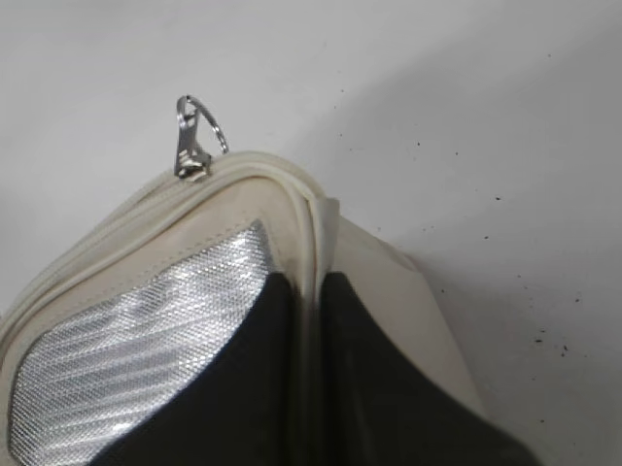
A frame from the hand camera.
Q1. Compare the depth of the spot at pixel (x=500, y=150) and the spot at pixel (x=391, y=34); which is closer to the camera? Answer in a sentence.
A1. Of the spot at pixel (x=500, y=150) and the spot at pixel (x=391, y=34), the camera is closer to the spot at pixel (x=500, y=150).

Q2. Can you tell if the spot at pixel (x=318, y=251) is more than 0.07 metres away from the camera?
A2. yes

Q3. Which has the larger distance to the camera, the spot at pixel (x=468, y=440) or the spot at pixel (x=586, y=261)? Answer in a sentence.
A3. Out of the spot at pixel (x=468, y=440) and the spot at pixel (x=586, y=261), the one further from the camera is the spot at pixel (x=586, y=261).

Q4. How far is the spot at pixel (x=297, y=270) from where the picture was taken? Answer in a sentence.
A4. In this image, the depth of the spot at pixel (x=297, y=270) is roughly 0.112 metres.

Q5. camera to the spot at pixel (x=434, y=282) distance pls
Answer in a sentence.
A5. Looking through the camera, the spot at pixel (x=434, y=282) is about 0.234 metres away.

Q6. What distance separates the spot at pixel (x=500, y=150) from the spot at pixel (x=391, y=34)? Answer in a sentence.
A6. The segment joining the spot at pixel (x=500, y=150) and the spot at pixel (x=391, y=34) has a length of 0.098 metres.

